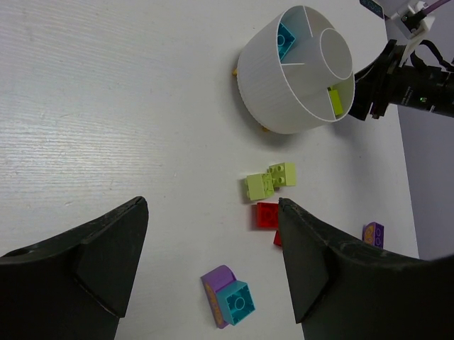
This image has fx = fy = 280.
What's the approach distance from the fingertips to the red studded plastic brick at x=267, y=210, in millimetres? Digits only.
108
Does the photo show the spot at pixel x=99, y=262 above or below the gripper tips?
Below.
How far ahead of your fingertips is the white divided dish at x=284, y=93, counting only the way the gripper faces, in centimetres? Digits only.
18.2
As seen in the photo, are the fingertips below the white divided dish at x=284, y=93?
Yep.
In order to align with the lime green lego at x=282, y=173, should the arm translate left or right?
right
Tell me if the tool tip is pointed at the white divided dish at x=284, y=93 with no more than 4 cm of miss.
Nope.
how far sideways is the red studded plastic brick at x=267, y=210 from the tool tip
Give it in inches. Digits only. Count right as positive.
2.5
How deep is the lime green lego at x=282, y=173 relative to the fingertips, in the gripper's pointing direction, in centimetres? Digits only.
15.6
